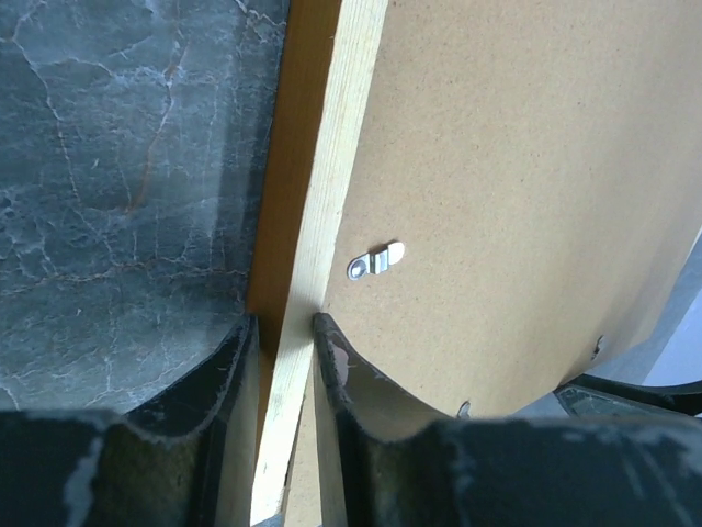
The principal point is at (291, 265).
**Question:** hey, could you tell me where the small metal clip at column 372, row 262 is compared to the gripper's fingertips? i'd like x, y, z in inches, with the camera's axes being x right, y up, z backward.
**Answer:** [1.2, 0.8, -0.6]

